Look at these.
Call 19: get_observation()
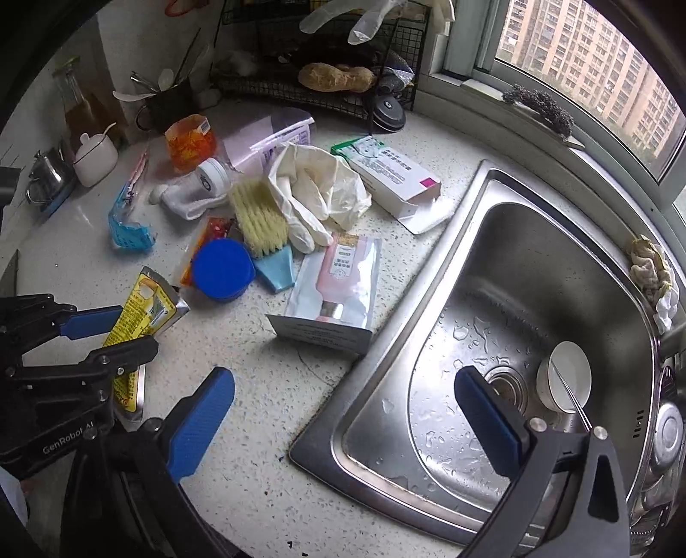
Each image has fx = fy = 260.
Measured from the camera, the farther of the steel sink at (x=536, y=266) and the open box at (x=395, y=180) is the steel sink.
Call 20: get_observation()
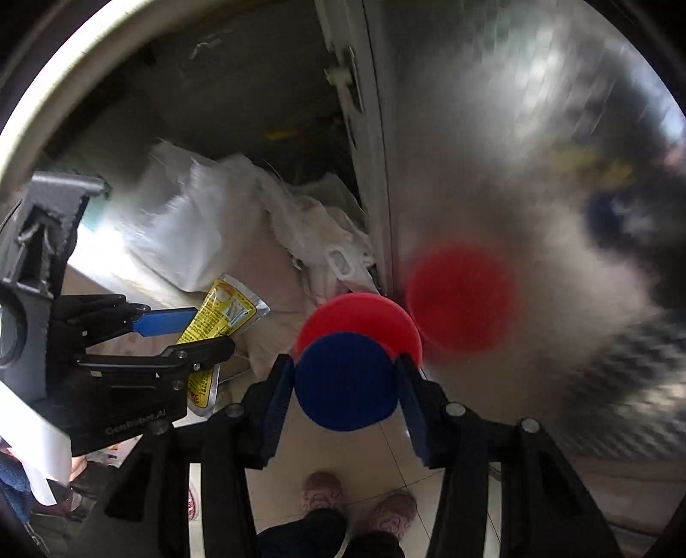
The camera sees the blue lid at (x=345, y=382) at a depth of 10 cm.
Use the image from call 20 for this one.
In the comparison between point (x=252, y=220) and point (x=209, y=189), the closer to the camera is point (x=209, y=189).
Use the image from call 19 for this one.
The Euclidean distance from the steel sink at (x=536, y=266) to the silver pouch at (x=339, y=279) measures 32 cm.
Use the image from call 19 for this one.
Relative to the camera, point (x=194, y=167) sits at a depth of 25 cm.
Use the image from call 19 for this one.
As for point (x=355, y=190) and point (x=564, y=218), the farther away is point (x=564, y=218).
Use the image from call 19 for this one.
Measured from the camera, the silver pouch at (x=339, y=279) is 20 cm away.
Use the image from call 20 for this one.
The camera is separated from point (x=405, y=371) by 10 cm.
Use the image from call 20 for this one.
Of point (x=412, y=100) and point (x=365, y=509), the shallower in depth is point (x=412, y=100).
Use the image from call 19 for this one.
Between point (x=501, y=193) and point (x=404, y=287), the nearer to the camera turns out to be point (x=404, y=287).
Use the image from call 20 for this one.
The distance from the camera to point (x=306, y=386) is 10 cm.
